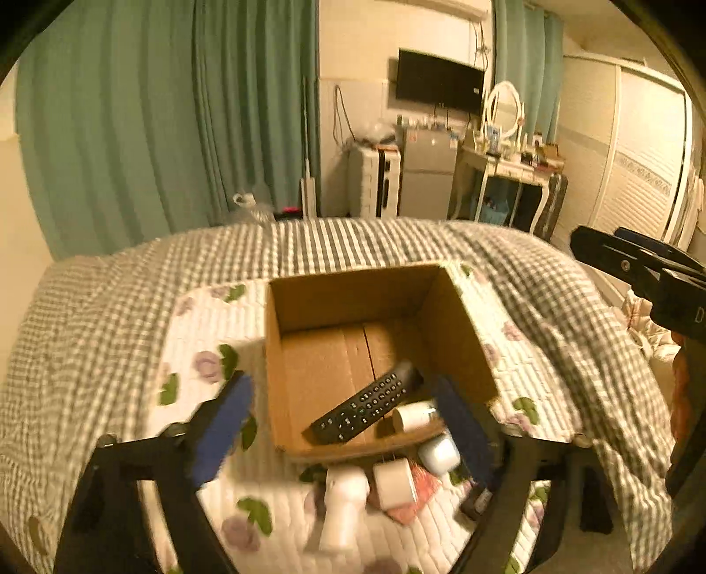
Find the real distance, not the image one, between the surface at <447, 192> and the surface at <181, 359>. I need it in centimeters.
198.8cm

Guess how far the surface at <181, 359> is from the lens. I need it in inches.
12.3in

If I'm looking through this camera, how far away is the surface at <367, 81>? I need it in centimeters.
150.8cm

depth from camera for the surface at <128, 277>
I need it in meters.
0.424m

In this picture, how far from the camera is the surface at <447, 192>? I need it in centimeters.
178.9cm

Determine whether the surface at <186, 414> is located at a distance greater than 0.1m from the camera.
yes

